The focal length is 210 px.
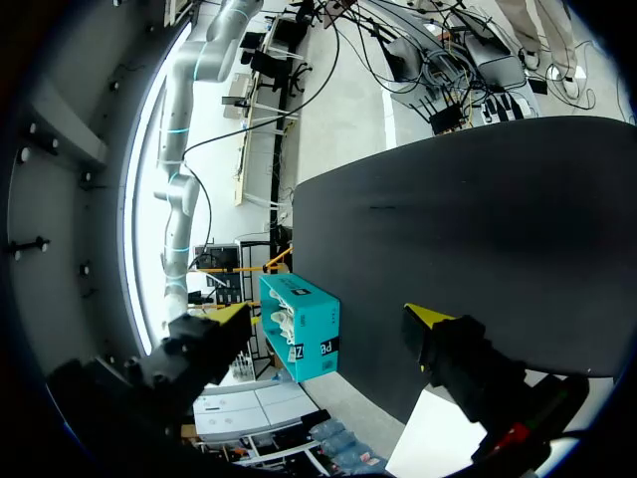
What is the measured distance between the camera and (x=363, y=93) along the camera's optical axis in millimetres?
1599

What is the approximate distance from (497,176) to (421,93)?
888 mm

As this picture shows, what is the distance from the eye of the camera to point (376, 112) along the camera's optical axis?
1485 millimetres

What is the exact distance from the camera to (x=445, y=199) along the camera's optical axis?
0.335m

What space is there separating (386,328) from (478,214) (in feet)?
1.095

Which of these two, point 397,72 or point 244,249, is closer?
point 397,72

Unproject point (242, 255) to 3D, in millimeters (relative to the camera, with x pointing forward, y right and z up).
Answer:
(2771, -1134, -297)

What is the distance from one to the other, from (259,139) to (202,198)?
4.639ft

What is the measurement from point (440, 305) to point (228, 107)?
3859mm

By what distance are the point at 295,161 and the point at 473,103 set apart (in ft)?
8.297

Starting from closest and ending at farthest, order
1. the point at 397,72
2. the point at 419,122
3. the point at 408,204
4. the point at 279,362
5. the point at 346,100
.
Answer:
the point at 408,204
the point at 397,72
the point at 419,122
the point at 346,100
the point at 279,362

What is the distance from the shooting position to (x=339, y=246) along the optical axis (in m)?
0.631

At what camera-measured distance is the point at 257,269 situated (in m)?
2.684

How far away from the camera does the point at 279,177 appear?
11.452ft

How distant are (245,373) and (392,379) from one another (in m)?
3.471

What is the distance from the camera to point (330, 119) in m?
2.072

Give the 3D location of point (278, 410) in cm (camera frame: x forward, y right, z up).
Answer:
(224.1, -67.6, -263.2)

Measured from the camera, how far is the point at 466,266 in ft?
0.980

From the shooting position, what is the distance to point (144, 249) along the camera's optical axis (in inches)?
95.26

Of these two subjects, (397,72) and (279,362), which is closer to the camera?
(397,72)

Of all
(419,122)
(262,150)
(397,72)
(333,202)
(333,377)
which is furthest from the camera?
(262,150)

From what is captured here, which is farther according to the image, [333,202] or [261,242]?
[261,242]

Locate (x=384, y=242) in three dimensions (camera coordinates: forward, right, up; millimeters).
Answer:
(474, 142, -19)
